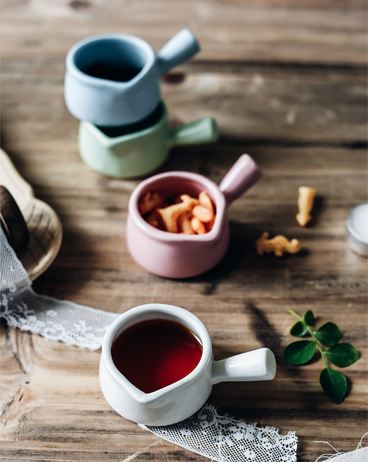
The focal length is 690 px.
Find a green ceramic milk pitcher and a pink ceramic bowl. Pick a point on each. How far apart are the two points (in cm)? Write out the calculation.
Green ceramic milk pitcher: pixel (138, 143), depth: about 45.4 cm
Pink ceramic bowl: pixel (187, 245), depth: about 39.9 cm
Difference in the image plane: about 7.3 cm
Depth difference = 45.4 - 39.9 = 5.5 cm
Distance = sqrt(difference in the image plane^2 + depth difference^2) = sqrt(7.3^2 + 5.5^2) = 9.1 cm
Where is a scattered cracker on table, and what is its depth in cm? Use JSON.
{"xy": [276, 245], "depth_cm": 43.5}
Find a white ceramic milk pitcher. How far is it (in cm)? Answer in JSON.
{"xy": [183, 388], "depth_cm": 34.2}
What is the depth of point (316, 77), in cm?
55.7
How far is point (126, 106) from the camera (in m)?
0.435
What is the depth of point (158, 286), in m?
0.422
